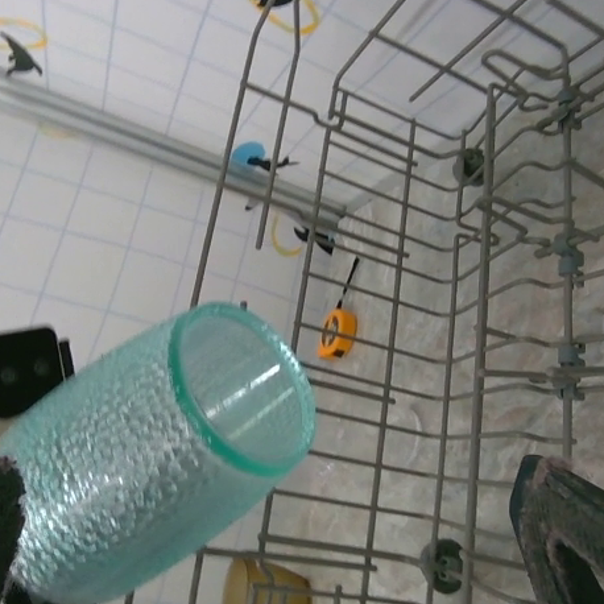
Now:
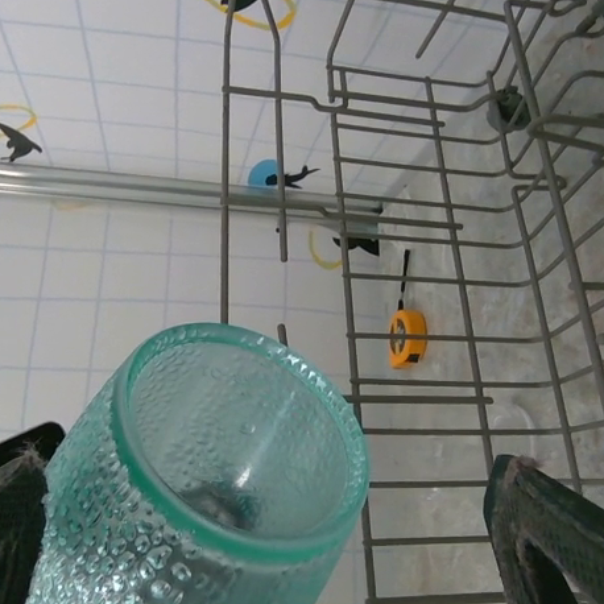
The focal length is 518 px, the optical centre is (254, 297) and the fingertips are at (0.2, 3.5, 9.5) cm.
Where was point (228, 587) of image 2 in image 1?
[215, 477]
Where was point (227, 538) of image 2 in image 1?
[227, 448]
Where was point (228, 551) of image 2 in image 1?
[224, 457]
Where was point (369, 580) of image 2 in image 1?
[265, 520]
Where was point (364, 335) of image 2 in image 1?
[307, 325]
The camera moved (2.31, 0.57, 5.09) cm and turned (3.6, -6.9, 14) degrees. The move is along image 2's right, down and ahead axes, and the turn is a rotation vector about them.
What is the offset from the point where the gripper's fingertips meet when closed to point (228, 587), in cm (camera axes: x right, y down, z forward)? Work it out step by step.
Match in image 1: (215, 477)
Lens distortion: small
With the camera's turn undone = (215, 477) rotated by (-3.6, 6.9, -14) degrees = (327, 511)
Shift in x = 327 - 228 = 99 px
Pixels from centre = 327 - 254 = 73 px
Depth = (focal length * move right - pixels from centre * move ahead) / shift = (518 * 2.31 - 73 * 5.09) / 99 = (1196.58 - 371.57) / 99 = 825.01 / 99 = 8.3 cm
Right of the camera = (x - centre x) * depth / focal length = (228 - 254) * 8.3 / 518 = -0.4 cm
Down from the camera = (y - centre y) * depth / focal length = (587 - 297) * 8.3 / 518 = 4.6 cm
From the fingertips = (right, down, depth) - fingertips = (-0.4, 4.6, 8.3) - (0.2, 3.5, 9.5) = (-0.6, 1.1, -1.2) cm
Would the fingertips close on that exact spot? yes
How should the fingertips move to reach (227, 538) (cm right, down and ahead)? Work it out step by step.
Match in image 1: (227, 448)
Lens distortion: small
With the camera's turn undone = (227, 448) rotated by (-3.6, 6.9, -14) degrees = (331, 479)
Shift in x = 331 - 227 = 104 px
Pixels from centre = 331 - 254 = 77 px
Depth = (focal length * move right - pixels from centre * move ahead) / shift = (518 * 2.31 - 77 * 5.09) / 104 = (1196.58 - 391.93) / 104 = 804.65 / 104 = 7.7 cm
Right of the camera = (x - centre x) * depth / focal length = (227 - 254) * 7.7 / 518 = -0.4 cm
Down from the camera = (y - centre y) * depth / focal length = (538 - 297) * 7.7 / 518 = 3.6 cm
From the fingertips = (right, down, depth) - fingertips = (-0.4, 3.6, 7.7) - (0.2, 3.5, 9.5) = (-0.6, 0.1, -1.8) cm
Would the fingertips close on that exact spot? yes
